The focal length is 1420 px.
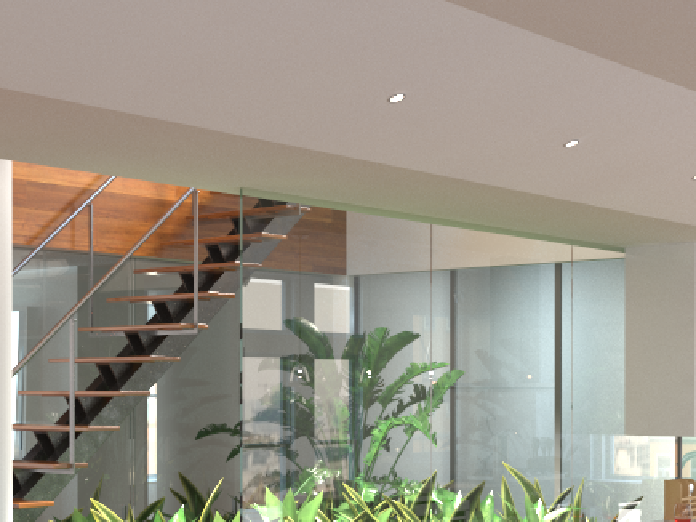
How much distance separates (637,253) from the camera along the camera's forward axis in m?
7.45

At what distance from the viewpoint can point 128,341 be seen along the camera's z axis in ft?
23.9

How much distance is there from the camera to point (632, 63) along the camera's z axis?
4.45m

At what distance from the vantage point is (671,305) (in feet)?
24.0

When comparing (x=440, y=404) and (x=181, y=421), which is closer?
(x=440, y=404)

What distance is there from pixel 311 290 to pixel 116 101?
189 cm

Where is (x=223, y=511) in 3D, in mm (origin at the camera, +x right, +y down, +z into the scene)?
(-759, 1522, 8527)

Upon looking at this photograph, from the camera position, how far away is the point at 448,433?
6.18 m

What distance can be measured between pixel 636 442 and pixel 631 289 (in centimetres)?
82

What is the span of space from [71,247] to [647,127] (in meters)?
3.57

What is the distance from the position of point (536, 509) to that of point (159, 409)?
2.48m

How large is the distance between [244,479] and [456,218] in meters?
1.69

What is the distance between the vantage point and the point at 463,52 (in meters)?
4.06

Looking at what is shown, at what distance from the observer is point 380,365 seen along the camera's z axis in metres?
5.83

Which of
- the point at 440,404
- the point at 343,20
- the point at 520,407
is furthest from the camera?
the point at 520,407

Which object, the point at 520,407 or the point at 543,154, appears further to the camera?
the point at 520,407

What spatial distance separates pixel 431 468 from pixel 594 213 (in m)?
1.28

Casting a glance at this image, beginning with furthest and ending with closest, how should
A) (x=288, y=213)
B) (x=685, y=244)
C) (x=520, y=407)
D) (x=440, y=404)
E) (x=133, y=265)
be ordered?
(x=133, y=265)
(x=685, y=244)
(x=520, y=407)
(x=440, y=404)
(x=288, y=213)

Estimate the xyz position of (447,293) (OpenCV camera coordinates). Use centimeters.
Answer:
(43, 15, 623)

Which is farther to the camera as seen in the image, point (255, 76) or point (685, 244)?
point (685, 244)

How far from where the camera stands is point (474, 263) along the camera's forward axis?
21.0 feet

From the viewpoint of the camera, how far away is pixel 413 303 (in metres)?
6.03

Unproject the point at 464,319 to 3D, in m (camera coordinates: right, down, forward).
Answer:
(0.52, 0.26, 6.33)
